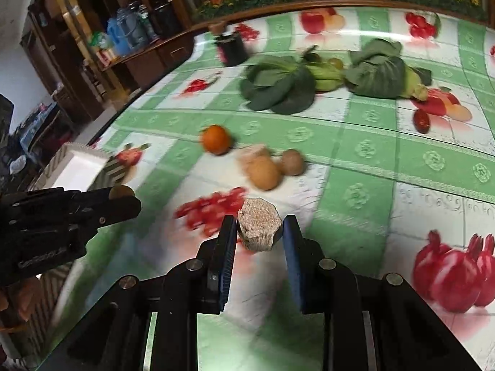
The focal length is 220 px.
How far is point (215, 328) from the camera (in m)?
0.122
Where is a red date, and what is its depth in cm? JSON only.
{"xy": [420, 121], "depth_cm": 17.3}
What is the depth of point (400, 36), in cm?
28.3
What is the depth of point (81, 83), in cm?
268.7
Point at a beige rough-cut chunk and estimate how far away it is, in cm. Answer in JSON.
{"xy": [257, 228], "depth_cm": 11.3}
